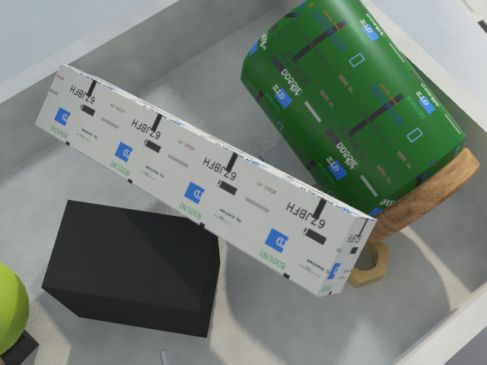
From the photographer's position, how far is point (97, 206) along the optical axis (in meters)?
0.334

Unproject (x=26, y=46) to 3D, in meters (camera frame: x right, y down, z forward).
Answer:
(-0.180, -0.113, 0.484)

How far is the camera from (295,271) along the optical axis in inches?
10.89

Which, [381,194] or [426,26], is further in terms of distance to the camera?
[426,26]

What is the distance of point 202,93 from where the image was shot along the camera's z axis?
46.3 cm

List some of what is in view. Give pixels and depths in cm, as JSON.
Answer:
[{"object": "jar", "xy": [358, 113], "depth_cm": 32.1}]

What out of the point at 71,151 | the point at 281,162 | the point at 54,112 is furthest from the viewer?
the point at 71,151

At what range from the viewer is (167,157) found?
0.315 meters

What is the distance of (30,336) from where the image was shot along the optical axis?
38.0 centimetres

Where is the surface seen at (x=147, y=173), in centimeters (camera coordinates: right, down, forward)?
(-5.3, -0.5, 32.0)

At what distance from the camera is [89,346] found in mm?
383

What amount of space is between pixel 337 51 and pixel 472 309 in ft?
0.529

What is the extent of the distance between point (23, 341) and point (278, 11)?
1.066ft

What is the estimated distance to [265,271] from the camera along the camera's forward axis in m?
0.404

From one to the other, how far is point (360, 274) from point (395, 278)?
3.2 cm

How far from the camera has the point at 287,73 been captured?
33.2cm

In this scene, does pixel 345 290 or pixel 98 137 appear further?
pixel 345 290

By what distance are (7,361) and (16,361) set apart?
0.47 inches
